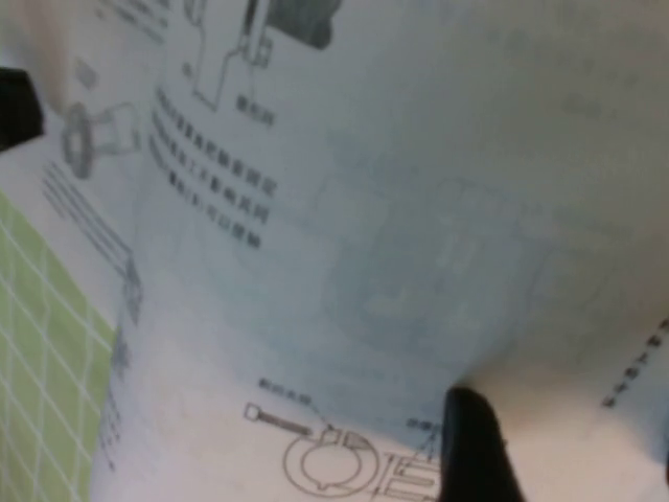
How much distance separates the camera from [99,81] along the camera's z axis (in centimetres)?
22.8

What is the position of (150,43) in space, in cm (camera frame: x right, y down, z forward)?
(-5.7, -7.0, 20.1)

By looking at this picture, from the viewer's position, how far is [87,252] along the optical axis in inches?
10.07

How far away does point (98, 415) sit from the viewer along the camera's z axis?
0.34 metres

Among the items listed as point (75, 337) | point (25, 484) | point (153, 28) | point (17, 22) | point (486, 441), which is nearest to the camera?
point (486, 441)

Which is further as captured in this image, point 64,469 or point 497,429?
point 64,469

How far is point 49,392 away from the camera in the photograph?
1.228 ft

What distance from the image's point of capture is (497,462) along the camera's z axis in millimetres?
89

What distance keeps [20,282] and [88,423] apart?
0.315ft

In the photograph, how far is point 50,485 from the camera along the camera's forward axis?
1.316 ft

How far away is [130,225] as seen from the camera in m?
0.23

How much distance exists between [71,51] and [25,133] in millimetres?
35

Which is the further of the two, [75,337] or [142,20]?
[75,337]

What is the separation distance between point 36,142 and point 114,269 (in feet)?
0.25

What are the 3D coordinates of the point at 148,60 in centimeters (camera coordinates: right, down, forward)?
(-5.8, -6.5, 20.3)

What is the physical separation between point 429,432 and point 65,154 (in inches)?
7.61

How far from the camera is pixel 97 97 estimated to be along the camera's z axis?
0.23 m

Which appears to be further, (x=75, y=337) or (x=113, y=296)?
(x=75, y=337)

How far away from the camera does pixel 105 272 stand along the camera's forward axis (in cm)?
24.7

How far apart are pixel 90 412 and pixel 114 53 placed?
202mm

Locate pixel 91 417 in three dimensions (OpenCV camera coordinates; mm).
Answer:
(-129, 82, 342)

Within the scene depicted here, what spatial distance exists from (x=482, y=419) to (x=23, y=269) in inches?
13.24

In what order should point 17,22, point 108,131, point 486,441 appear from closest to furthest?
point 486,441 < point 108,131 < point 17,22
